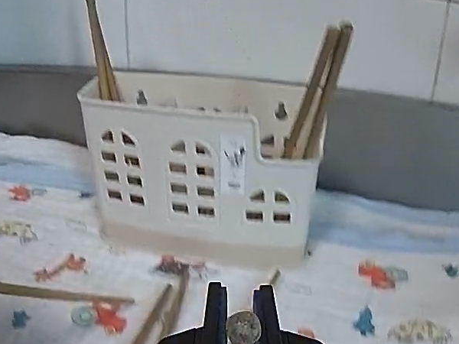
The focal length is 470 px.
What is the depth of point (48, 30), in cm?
50.3
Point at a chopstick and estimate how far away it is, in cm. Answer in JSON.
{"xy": [43, 293], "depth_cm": 36.3}
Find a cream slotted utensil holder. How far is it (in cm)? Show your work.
Pixel: (197, 173)
Edges: (91, 161), (316, 178)
Apparent size = √((316 − 91)² + (178 − 161)²) = 226 px
True size ≈ 18.6 cm
Depth = focal length × true size ÷ apparent size = 470 × 18.6 ÷ 226 = 38.7 cm
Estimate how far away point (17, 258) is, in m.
0.397
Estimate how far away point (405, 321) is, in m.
0.348
